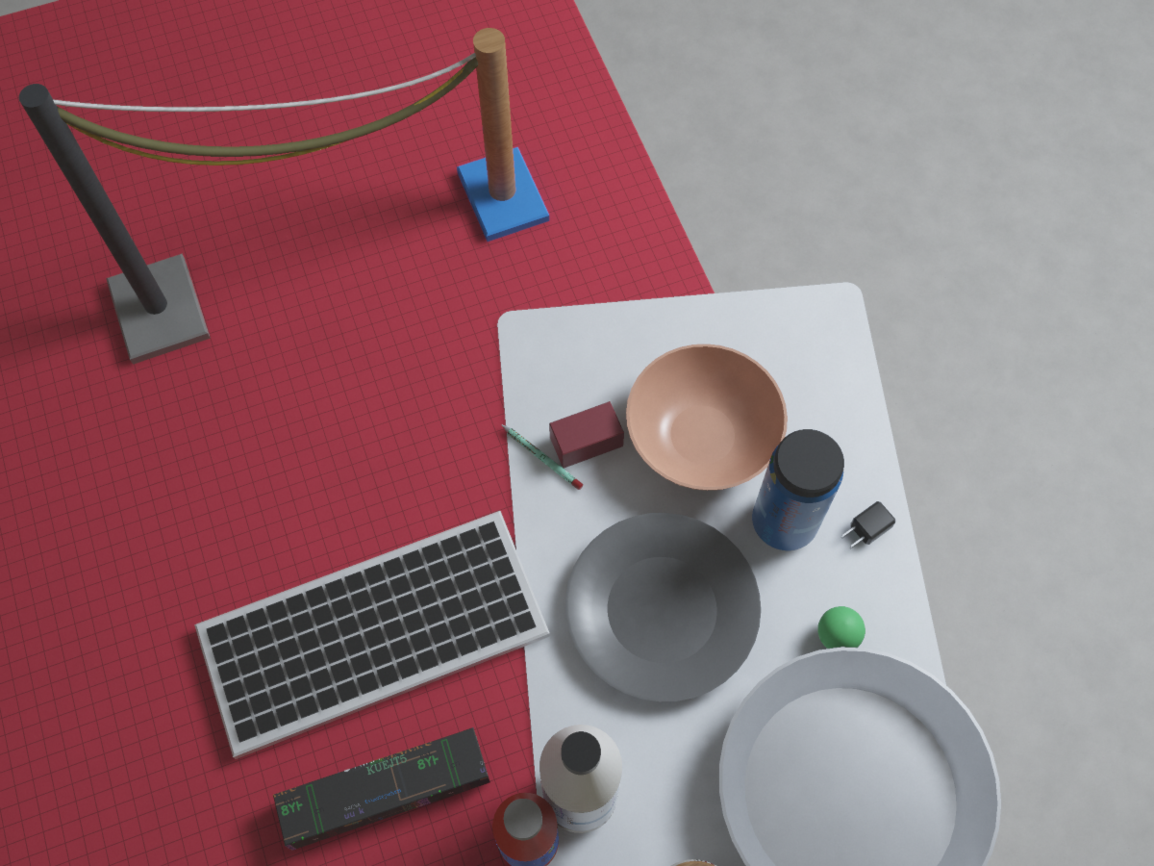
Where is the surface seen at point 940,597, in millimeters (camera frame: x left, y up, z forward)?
(-582, -263, 2113)

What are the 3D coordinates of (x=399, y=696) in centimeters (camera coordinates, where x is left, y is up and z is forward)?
(16.2, -24.0, 120.2)

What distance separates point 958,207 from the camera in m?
2.42

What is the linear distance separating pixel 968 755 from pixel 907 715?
64 mm

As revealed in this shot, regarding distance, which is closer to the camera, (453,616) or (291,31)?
(453,616)

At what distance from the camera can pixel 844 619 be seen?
3.890 feet

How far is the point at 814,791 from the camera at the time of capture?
1161 millimetres

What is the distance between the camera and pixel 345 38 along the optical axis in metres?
1.51

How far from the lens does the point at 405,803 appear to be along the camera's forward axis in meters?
1.13

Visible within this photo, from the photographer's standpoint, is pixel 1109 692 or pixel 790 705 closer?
pixel 790 705

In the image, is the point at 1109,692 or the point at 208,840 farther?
the point at 1109,692

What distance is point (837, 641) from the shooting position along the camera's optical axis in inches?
46.65

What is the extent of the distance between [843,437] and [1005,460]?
1013 mm

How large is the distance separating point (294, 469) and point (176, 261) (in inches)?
10.58

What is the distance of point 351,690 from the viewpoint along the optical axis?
46.65 inches

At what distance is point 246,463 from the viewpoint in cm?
129.7

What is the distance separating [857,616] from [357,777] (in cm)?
46.6
